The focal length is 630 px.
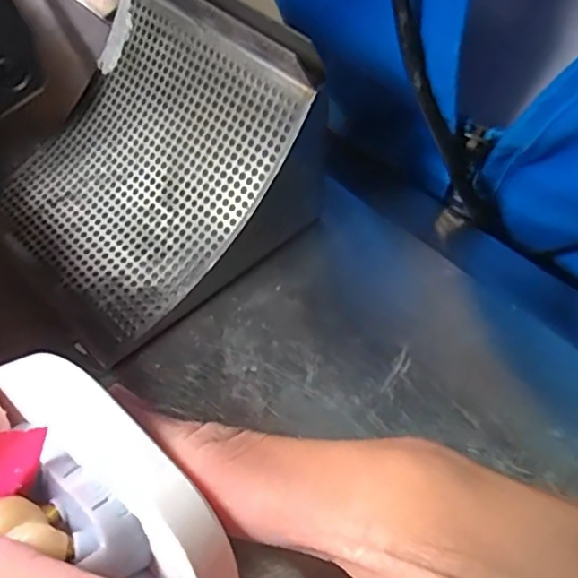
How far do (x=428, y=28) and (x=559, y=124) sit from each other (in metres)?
0.051

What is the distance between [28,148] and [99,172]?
52 mm

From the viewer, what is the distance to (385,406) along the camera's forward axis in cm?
19.4

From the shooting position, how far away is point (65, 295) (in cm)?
21.4

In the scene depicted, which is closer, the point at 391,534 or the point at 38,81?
the point at 391,534

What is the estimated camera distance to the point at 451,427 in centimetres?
18.9

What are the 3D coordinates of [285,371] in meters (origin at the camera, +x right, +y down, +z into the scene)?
(-0.001, 0.027, 0.202)

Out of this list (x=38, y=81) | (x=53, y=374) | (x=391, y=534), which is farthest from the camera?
(x=38, y=81)

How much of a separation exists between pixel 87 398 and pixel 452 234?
177 millimetres

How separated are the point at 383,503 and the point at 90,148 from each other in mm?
189

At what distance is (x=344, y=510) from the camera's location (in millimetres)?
101

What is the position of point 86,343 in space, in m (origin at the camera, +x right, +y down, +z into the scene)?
(-0.067, 0.018, 0.203)

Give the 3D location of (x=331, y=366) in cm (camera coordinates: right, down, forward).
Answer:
(1.4, 2.6, 20.3)

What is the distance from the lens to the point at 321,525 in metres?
0.101

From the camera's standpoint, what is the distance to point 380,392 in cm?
19.7

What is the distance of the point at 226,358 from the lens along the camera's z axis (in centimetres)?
20.5

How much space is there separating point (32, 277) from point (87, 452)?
126mm

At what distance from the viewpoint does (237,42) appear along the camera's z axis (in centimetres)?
20.7

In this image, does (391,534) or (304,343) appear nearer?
(391,534)

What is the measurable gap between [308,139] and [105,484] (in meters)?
0.131

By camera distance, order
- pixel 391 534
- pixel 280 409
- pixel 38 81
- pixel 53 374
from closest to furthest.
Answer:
pixel 391 534
pixel 53 374
pixel 280 409
pixel 38 81

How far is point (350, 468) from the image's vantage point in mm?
107

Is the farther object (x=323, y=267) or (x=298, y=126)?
(x=323, y=267)
